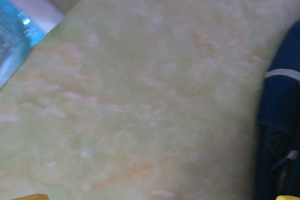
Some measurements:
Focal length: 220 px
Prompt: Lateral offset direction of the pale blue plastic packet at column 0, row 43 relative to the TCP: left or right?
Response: left

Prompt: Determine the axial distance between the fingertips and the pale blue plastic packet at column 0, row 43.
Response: 15.0 cm

